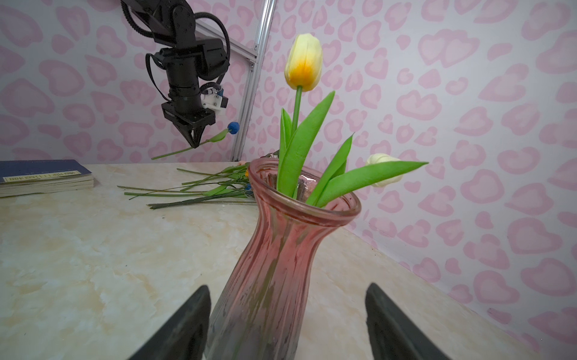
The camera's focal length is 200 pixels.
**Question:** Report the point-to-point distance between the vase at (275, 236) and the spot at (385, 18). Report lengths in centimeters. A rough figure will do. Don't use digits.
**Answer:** sixty-seven centimetres

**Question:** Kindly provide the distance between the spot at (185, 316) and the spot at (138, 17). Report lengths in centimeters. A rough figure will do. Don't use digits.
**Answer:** forty-three centimetres

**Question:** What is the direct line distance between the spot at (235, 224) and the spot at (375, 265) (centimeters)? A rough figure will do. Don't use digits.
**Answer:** thirty-five centimetres

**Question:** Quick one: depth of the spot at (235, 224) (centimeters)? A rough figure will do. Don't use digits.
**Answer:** forty-six centimetres

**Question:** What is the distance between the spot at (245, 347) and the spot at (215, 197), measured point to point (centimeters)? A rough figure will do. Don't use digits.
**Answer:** thirty-nine centimetres

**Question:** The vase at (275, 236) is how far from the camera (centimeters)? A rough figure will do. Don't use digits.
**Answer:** sixteen centimetres

